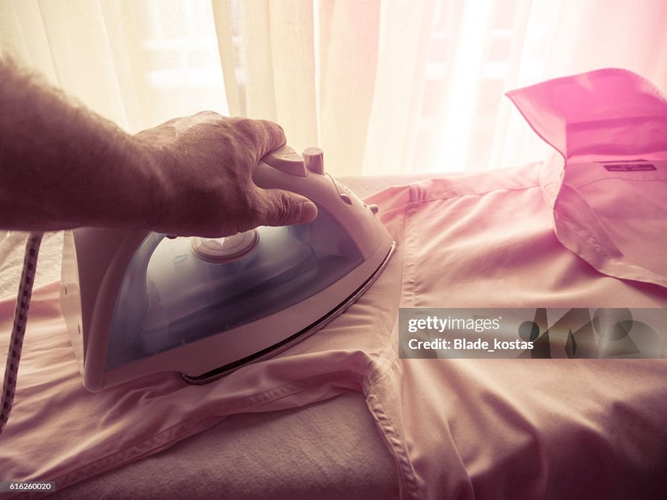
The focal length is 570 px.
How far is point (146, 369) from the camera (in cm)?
39.9
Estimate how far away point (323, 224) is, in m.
0.449
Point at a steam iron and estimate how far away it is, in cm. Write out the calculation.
Position in the image: (218, 285)
Endpoints: (71, 333), (383, 229)
Apparent span = √((383 - 71)² + (333 - 229)²) = 329 px
Real span ≈ 24.6 cm
Depth = focal length × real span / apparent span = 570 × 24.6 / 329 = 42.6 cm
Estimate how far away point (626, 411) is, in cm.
36.0
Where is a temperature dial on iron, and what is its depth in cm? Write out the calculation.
Position in the image: (225, 247)
Endpoints: (193, 251), (258, 240)
Apparent span = √((258 - 193)² + (251 - 240)²) = 66 px
Real span ≈ 5.3 cm
Depth = focal length × real span / apparent span = 570 × 5.3 / 66 = 45.8 cm
